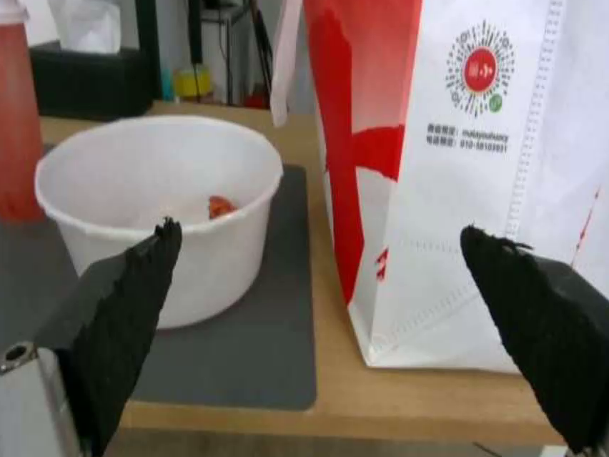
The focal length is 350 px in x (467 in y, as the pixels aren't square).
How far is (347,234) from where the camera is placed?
0.315m

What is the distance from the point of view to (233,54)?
1982 mm

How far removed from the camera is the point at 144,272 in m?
0.100

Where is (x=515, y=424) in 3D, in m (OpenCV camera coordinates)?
(0.177, 0.124, 0.291)

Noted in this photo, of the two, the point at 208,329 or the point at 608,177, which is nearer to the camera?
the point at 608,177

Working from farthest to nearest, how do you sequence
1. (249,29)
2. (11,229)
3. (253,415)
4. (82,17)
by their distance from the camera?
1. (249,29)
2. (82,17)
3. (11,229)
4. (253,415)

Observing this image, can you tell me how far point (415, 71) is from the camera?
22.8 centimetres

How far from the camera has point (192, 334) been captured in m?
0.328

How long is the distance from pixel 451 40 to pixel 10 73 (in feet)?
1.416

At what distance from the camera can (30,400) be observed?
0.203 ft

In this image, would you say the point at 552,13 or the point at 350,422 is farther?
the point at 350,422

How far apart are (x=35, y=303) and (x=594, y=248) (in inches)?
19.42

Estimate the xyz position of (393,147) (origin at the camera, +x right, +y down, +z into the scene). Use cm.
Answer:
(6.4, -4.4, 25.4)

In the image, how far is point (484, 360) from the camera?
0.302m

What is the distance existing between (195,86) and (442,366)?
37.95 inches

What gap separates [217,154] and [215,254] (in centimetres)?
18.1

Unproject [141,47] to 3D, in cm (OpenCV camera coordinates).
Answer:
(-43.5, -36.0, 91.0)

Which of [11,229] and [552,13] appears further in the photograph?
[11,229]

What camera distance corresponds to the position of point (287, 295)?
37.8 cm

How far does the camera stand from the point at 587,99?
8.84 inches

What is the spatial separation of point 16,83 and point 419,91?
41.8 cm

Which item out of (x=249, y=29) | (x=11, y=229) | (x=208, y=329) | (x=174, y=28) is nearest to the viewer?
(x=208, y=329)

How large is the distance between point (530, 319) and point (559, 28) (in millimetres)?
182
